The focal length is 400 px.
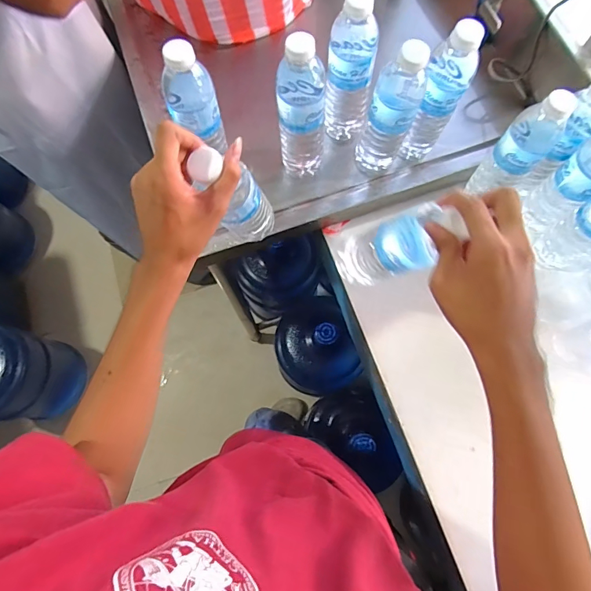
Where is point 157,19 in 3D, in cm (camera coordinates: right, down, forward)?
(-24.6, -49.4, 71.4)

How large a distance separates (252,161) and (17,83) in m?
0.384

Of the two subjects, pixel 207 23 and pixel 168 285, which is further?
pixel 207 23

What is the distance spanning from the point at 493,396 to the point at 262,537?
205 millimetres

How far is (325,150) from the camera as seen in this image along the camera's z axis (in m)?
0.633

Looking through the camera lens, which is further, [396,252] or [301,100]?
[301,100]

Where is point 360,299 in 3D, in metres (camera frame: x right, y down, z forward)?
(0.096, 0.006, 0.590)

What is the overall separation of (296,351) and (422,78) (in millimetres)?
712

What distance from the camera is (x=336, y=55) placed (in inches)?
19.61

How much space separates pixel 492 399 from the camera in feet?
1.031

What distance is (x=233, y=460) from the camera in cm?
42.1

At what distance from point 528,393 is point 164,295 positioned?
31.4 centimetres

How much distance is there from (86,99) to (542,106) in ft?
2.309

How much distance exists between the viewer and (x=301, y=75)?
455mm

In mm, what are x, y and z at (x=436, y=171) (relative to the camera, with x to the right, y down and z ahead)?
(217, -192, 618)

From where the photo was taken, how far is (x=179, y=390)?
1372 mm

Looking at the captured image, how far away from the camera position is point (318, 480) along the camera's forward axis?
1.309 feet

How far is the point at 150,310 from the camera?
1.211ft

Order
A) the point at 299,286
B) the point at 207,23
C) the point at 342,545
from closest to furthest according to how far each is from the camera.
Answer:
the point at 342,545, the point at 207,23, the point at 299,286

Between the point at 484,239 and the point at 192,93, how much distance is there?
1.192 feet

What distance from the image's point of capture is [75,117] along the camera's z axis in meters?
0.709

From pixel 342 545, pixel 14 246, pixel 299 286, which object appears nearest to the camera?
pixel 342 545

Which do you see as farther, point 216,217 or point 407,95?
point 407,95
